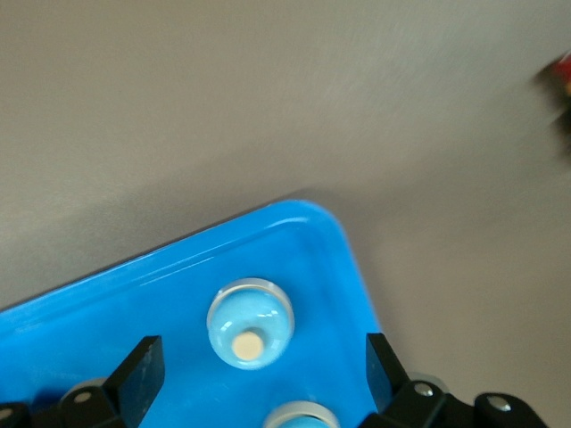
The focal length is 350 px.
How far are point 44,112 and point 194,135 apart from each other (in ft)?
0.347

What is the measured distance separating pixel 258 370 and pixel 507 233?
22.7 centimetres

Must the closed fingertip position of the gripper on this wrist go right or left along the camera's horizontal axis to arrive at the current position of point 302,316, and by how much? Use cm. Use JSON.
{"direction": "right", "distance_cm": 2.3}

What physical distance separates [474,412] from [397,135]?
0.194 m

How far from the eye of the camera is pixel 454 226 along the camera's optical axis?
267 mm

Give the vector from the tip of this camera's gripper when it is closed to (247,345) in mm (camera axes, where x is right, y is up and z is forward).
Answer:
(-16, -27, 67)

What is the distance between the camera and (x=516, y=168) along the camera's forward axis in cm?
26.0

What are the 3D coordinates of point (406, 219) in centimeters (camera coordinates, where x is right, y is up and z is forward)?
(9.1, -0.3, 26.4)

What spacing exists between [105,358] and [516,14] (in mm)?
399

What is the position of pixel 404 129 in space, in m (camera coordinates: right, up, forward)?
(0.086, 0.063, 0.251)

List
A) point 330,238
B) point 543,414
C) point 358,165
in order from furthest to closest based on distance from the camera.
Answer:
point 543,414 → point 358,165 → point 330,238

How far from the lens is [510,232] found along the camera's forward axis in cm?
26.9

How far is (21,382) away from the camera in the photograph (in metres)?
0.275

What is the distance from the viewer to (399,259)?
27.0cm

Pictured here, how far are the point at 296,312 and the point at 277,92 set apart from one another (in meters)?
0.167

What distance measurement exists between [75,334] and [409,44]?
33.2cm

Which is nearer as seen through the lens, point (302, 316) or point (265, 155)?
point (265, 155)

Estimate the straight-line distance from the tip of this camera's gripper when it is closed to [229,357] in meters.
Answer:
0.088

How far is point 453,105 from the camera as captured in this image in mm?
249

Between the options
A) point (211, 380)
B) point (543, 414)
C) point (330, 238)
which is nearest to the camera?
point (330, 238)

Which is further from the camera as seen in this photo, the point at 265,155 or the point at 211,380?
the point at 211,380

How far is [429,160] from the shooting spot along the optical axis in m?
0.256

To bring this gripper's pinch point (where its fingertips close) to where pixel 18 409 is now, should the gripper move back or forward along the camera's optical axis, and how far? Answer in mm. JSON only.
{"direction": "back", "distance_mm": 66}

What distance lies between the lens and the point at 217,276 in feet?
0.865

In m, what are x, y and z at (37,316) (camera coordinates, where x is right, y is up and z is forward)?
(-0.169, -0.069, 0.231)

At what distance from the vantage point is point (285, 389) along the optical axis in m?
0.285

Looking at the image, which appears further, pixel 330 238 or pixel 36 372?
pixel 36 372
